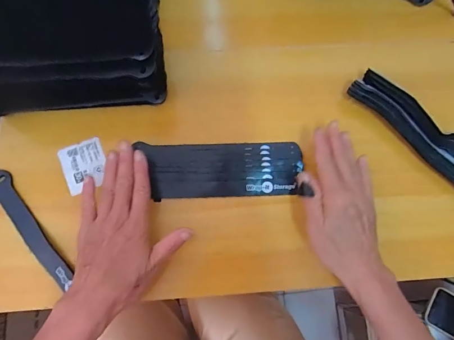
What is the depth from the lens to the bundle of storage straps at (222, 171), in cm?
38.6
